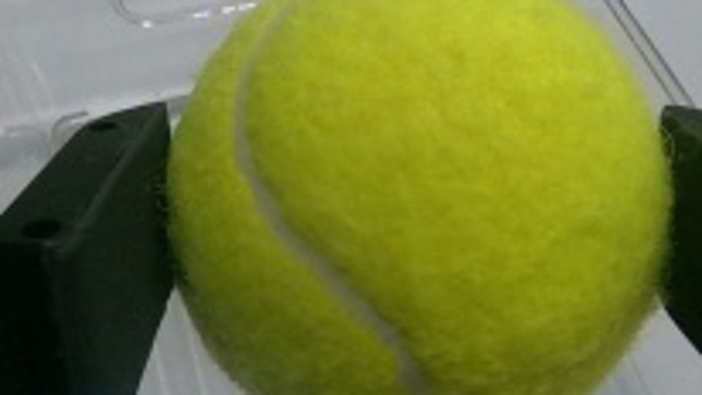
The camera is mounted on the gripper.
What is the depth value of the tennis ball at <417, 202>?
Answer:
8 centimetres
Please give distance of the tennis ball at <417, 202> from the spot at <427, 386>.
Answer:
2 centimetres
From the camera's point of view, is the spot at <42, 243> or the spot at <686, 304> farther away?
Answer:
the spot at <686, 304>
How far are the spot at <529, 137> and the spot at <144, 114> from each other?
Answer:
5 centimetres
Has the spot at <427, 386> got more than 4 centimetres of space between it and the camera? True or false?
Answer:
true
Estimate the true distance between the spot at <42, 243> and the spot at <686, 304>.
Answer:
8 centimetres
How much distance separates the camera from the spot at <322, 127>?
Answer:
9 centimetres
